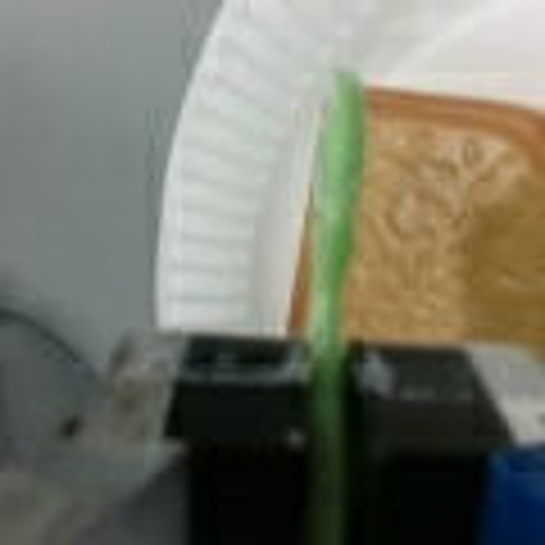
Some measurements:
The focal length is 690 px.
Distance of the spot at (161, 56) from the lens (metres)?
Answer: I'd say 0.231 metres.
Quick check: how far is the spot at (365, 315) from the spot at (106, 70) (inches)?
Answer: roughly 5.9 inches
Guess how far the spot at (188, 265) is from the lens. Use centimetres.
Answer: Depth: 19.9 centimetres.
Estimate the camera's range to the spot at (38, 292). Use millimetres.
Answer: About 289 millimetres.
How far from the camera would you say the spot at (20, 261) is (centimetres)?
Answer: Around 29.7 centimetres.
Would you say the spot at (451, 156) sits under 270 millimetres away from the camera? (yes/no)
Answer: yes
